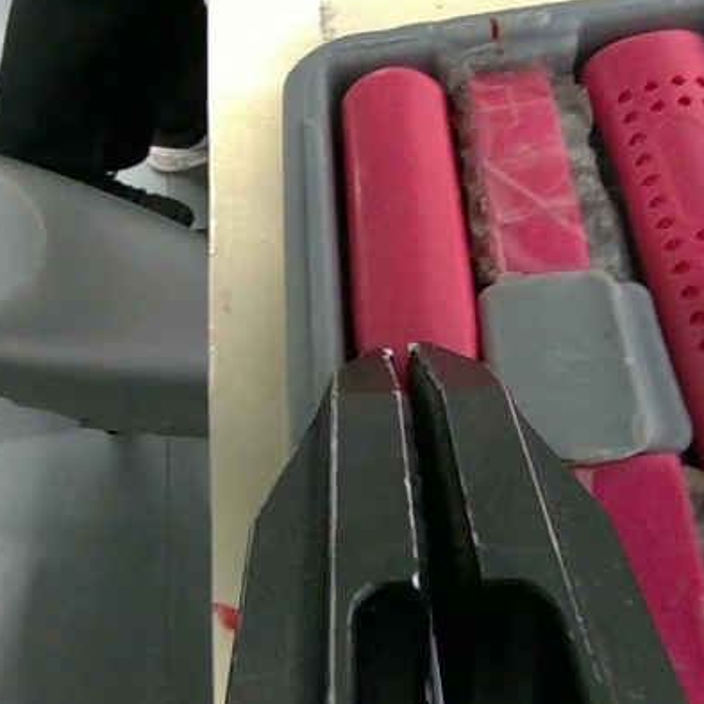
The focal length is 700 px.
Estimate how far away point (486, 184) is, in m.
0.123
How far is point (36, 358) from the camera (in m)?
0.250
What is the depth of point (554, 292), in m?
0.111
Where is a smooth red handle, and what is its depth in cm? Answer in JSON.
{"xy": [410, 265], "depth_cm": 11.2}
